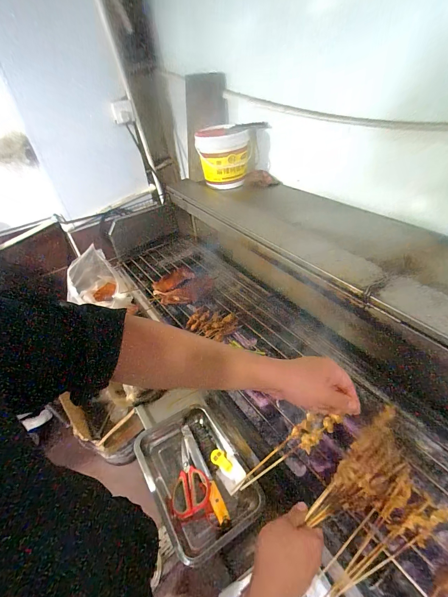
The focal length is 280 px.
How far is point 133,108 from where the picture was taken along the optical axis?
4.775ft

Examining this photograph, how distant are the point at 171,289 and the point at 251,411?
468 mm

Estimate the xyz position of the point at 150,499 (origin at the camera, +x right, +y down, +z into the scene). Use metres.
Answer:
(-0.353, 0.966, 1.367)

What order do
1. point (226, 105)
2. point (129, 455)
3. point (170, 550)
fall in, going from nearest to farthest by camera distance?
1. point (170, 550)
2. point (226, 105)
3. point (129, 455)

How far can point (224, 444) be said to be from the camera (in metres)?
0.753

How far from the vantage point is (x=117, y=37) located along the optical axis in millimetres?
1475

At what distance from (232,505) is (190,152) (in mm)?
1646

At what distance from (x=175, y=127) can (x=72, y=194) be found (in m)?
0.728

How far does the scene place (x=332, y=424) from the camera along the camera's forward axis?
56.9 cm

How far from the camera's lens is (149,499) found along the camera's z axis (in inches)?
53.70

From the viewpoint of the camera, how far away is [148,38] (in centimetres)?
142.3

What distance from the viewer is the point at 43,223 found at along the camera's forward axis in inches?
66.44

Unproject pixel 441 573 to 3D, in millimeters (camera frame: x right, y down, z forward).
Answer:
(304, 385, 398)

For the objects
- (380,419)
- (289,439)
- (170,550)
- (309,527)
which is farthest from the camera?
(170,550)

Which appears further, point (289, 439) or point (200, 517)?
point (200, 517)

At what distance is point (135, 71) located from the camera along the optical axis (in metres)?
1.606

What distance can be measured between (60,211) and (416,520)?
1.978 metres

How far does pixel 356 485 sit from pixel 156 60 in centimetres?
208.2

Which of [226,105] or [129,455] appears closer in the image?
[226,105]

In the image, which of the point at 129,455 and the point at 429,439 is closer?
the point at 429,439

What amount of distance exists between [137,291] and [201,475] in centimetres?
65.2

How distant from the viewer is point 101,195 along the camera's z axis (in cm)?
172.7

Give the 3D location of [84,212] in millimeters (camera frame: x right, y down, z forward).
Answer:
(-854, -527, 1740)
